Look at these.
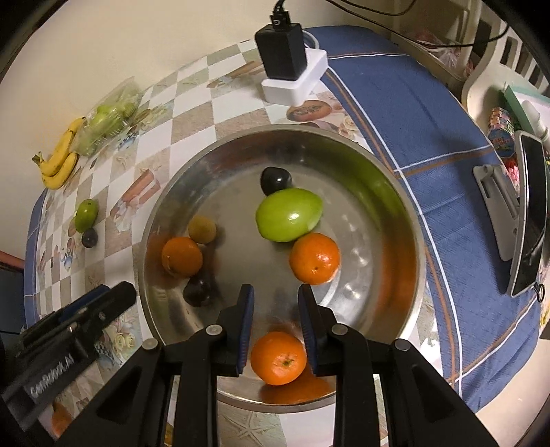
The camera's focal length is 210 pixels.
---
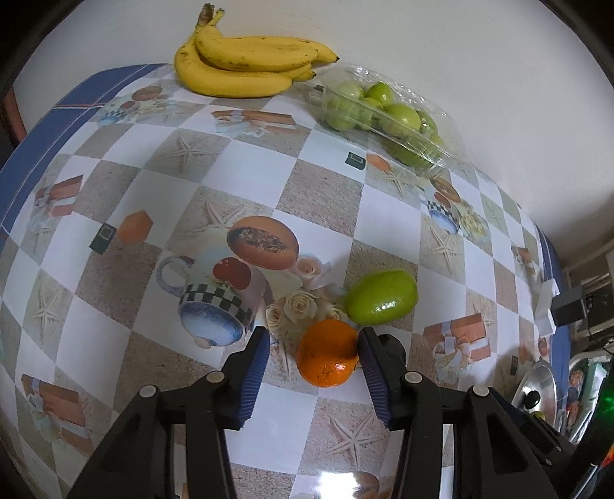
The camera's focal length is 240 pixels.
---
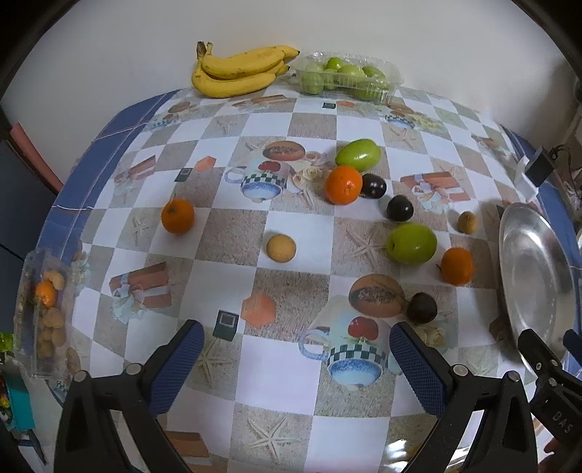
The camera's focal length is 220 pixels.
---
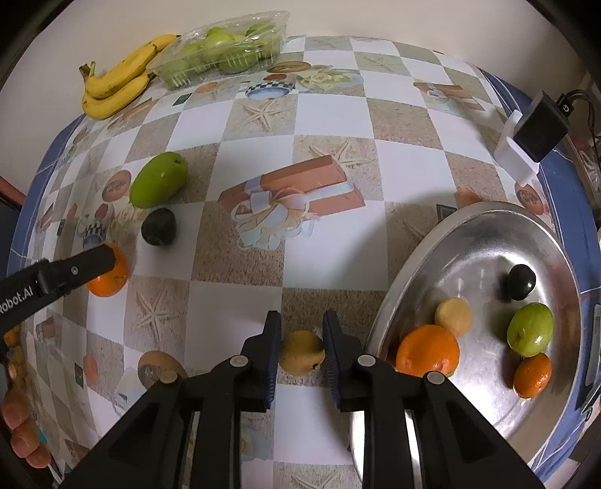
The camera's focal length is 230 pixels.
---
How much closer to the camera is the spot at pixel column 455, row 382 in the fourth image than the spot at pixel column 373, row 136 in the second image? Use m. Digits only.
0.140
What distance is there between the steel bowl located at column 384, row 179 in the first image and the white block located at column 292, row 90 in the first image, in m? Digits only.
0.142
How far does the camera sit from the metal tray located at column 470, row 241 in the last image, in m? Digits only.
0.122
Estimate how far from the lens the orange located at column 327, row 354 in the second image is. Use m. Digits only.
0.112
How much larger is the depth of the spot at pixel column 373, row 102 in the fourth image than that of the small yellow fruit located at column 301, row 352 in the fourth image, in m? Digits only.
0.065
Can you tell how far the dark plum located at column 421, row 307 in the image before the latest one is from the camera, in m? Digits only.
0.160
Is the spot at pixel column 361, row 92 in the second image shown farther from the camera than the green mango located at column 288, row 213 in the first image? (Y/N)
Y
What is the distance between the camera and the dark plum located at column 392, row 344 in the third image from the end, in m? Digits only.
0.142
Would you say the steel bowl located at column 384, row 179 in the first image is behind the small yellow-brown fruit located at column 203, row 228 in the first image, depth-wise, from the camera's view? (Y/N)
N
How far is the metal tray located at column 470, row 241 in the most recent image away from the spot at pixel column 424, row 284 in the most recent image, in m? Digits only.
0.047
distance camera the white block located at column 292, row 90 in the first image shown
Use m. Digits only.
0.191
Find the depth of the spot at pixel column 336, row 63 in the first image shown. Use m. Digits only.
0.225
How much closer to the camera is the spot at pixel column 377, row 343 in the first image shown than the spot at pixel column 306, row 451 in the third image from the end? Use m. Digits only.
0.051
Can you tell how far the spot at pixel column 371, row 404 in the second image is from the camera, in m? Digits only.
0.145
